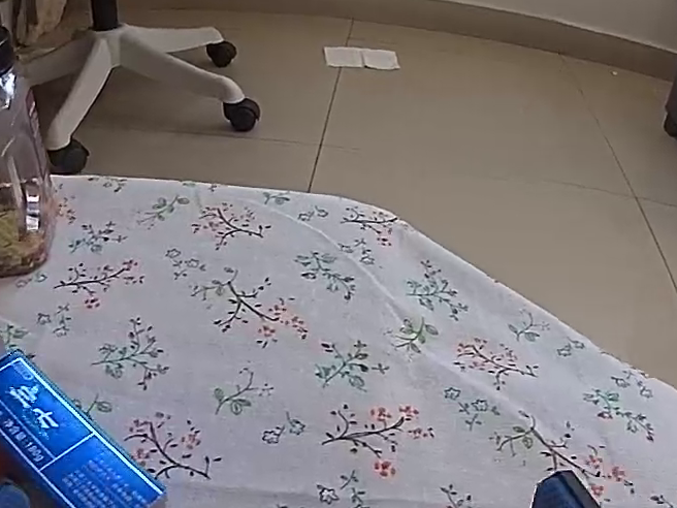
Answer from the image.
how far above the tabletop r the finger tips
approx. 6.5 inches
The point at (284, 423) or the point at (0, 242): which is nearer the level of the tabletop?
the point at (284, 423)
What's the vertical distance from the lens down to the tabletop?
approx. 11.0 inches
